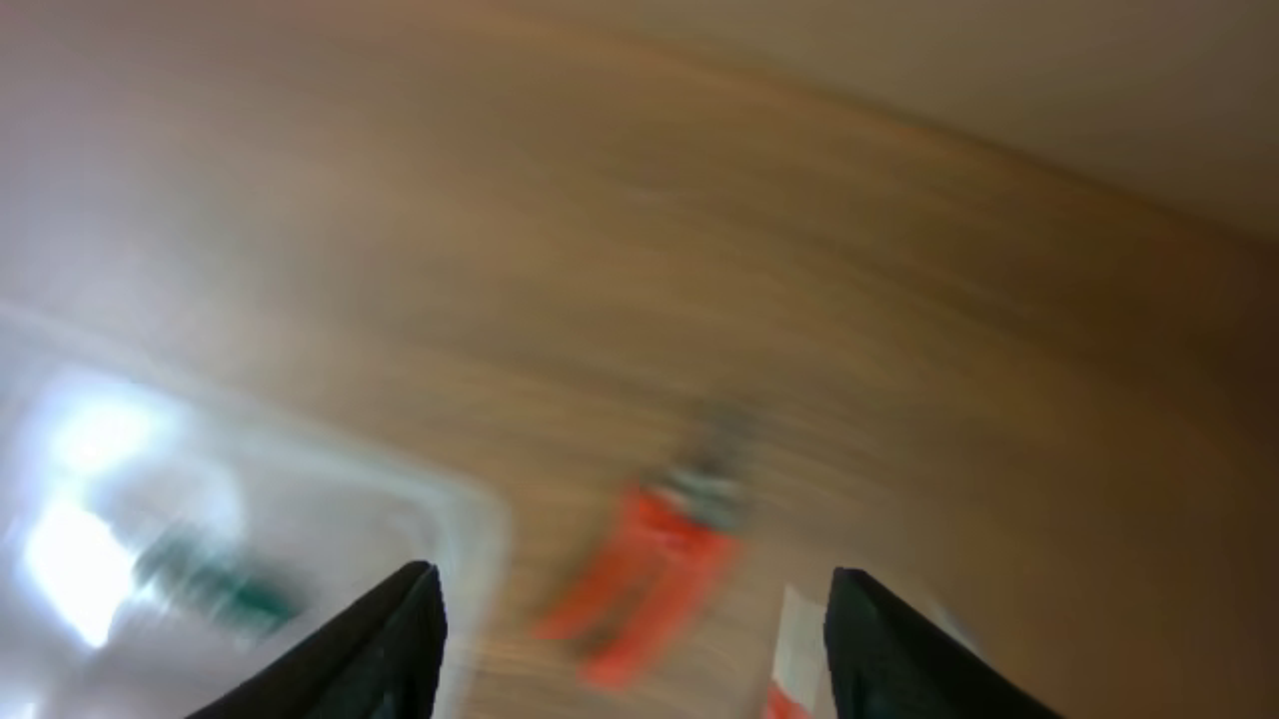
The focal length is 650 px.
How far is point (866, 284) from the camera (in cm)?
41.6
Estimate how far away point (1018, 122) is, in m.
0.442
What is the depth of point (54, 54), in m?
0.375
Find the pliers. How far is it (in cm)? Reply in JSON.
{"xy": [672, 540], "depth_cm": 35.8}
